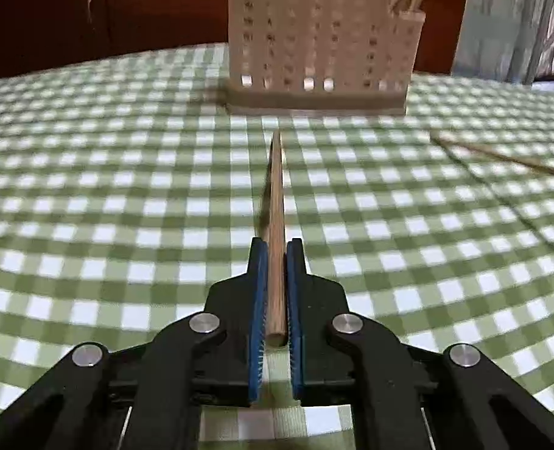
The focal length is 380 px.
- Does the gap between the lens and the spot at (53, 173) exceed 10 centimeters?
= Yes
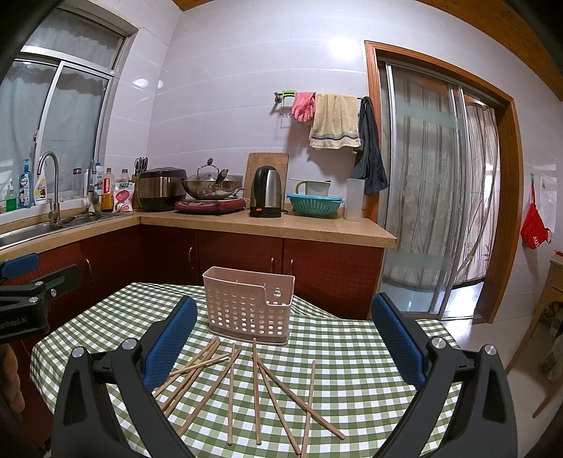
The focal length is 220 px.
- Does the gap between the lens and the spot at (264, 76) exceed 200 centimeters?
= No
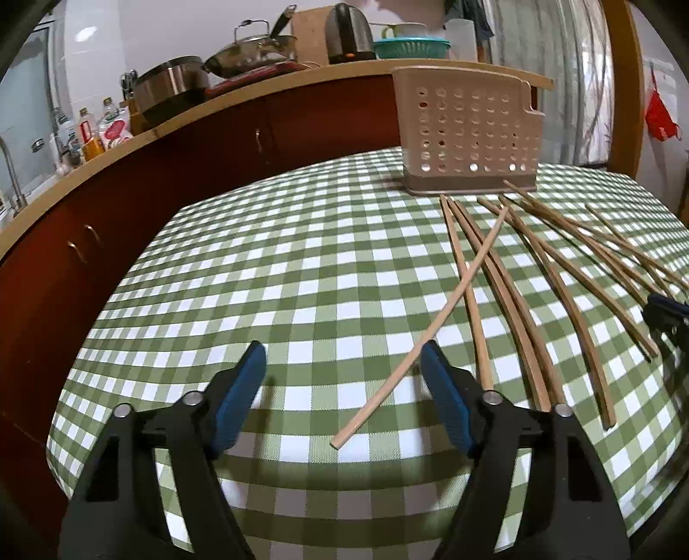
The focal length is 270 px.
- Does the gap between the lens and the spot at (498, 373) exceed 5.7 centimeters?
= Yes
